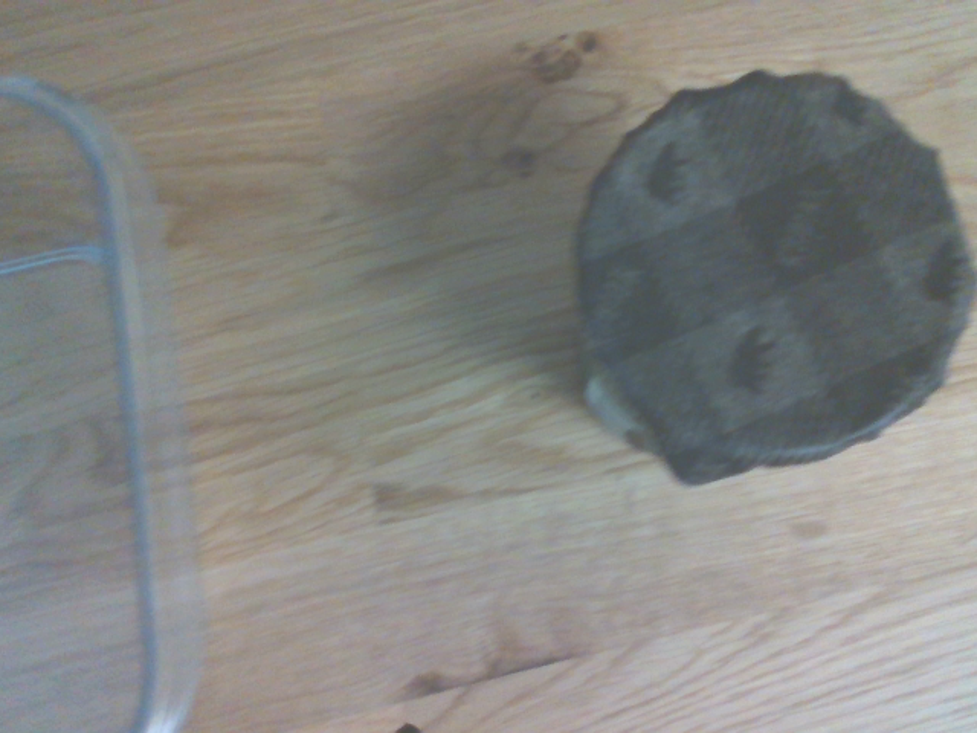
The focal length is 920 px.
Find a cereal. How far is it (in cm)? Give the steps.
Position in the image: (773, 272)
Endpoints: (728, 84), (806, 461)
Span in pixels = √((806 − 728)² + (461 − 84)²) = 385 px
Actual span ≈ 9.6 cm
Distance from the camera = focal length × actual span / span in pixels = 920 × 9.6 / 385 = 22.9 cm
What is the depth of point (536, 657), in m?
0.29
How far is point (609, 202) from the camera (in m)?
0.23
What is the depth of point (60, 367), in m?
0.30
